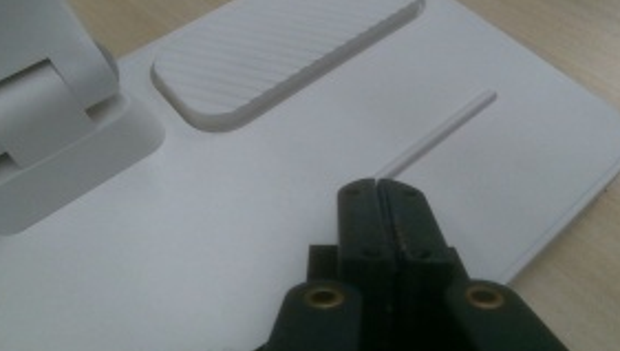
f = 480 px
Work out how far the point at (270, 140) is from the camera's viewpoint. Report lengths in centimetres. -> 12.9
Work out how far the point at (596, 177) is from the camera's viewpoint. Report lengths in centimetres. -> 12.1
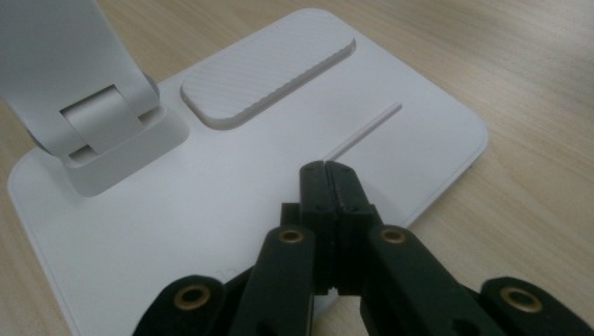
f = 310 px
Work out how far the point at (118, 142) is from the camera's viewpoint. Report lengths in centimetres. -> 10.9
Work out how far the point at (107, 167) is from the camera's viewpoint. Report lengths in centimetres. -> 11.1
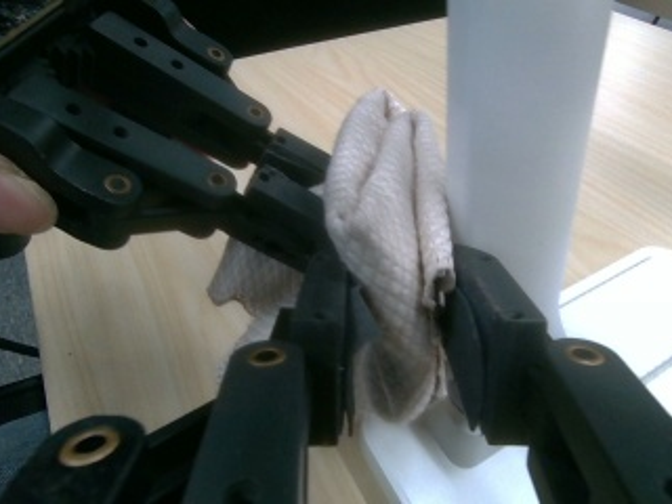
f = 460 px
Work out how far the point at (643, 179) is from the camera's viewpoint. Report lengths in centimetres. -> 27.2
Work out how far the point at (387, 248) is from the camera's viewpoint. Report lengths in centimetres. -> 8.8
